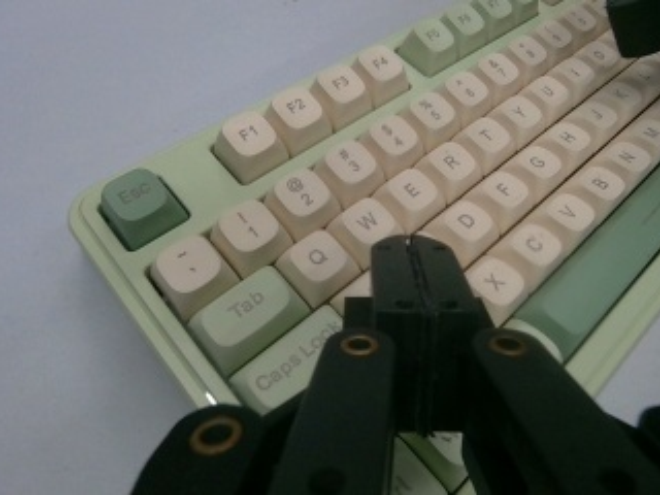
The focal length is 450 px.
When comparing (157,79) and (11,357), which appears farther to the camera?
(157,79)

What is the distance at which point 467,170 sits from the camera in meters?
0.14

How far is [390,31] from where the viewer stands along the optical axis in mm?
238

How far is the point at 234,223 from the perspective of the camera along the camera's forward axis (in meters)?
0.13

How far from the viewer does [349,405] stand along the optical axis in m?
0.06

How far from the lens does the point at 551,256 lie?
0.419ft

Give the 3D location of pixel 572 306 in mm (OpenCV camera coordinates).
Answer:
(68, 17, 121)

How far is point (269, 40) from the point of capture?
0.761 ft

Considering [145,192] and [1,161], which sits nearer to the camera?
[145,192]

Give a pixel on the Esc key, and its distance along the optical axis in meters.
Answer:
(141,207), 0.127 meters

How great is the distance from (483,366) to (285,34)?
0.722 feet

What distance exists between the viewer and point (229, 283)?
12.4 cm

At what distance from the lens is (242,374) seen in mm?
111

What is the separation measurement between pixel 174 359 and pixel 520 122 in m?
0.14

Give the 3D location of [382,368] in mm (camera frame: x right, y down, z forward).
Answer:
(8, 17, 64)

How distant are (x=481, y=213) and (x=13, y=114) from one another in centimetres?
19.8

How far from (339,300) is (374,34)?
172 mm
